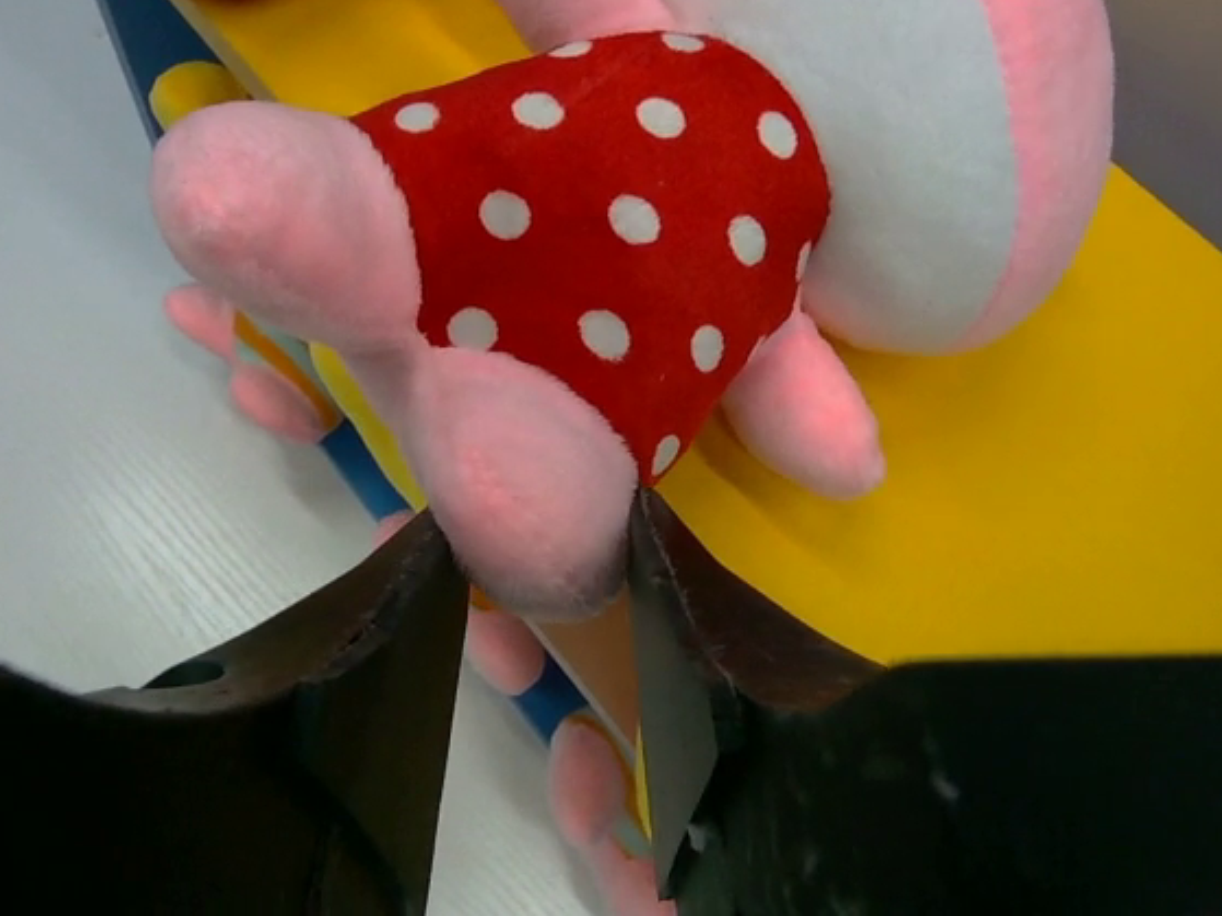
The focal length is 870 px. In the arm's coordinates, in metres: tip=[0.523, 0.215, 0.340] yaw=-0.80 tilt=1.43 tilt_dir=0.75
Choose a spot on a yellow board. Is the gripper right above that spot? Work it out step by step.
Yellow board: at (1070, 506)
Spot straight below the gripper: (547, 509)
Offset right in the picture ≈ 0.130 m
Offset up in the picture ≈ 0.023 m
Picture right, in the arm's axes = (cos(yaw), sin(yaw)) = (cos(-0.80), sin(-0.80)) = (0.697, -0.717)
Picture up, in the arm's axes = (-sin(yaw), cos(yaw)) = (0.717, 0.697)
Move = offset right × picture right + offset up × picture up = 0.130 × (0.697, -0.717) + 0.023 × (0.717, 0.697) = (0.107, -0.077) m
Goal = tip + move = (0.523, 0.215) + (0.107, -0.077) = (0.630, 0.138) m
Distance to move = √(0.107² + (-0.077)²) = 0.132 m
Lined up (within 0.02 m)? 0.132 ≥ 0.02, so no
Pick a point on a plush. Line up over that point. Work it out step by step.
Plush: at (794, 141)
Spot straight below the gripper: (547, 509)
Offset right in the picture ≈ 0.039 m
Offset up in the picture ≈ 0.061 m
Picture right, in the arm's axes = (cos(yaw), sin(yaw)) = (cos(-0.80), sin(-0.80)) = (0.697, -0.717)
Picture up, in the arm's axes = (-sin(yaw), cos(yaw)) = (0.717, 0.697)
Move = offset right × picture right + offset up × picture up = 0.039 × (0.697, -0.717) + 0.061 × (0.717, 0.697) = (0.071, 0.015) m
Goal = tip + move = (0.523, 0.215) + (0.071, 0.015) = (0.594, 0.230) m
Distance to move = √(0.071² + 0.015²) = 0.073 m
Lined up before the move (within 0.02 m)? 0.073 ≥ 0.02, so no
